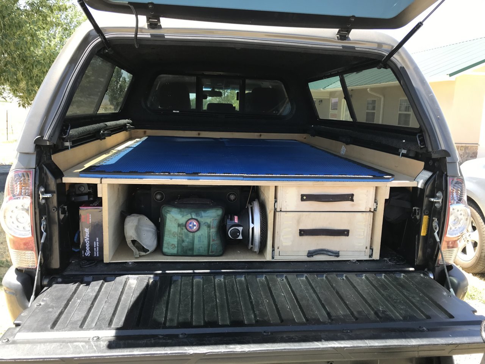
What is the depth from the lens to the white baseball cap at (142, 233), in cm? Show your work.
Opposite edges: (137, 213), (137, 257)
Actual size parallel to the image plane ≈ 28.8 cm
Size in pixels = 257 − 213 = 44 px
Focal length ≈ 350 px
Depth = focal length × actual size / size in pixels = 350 × 28.8 / 44 = 229.1 cm
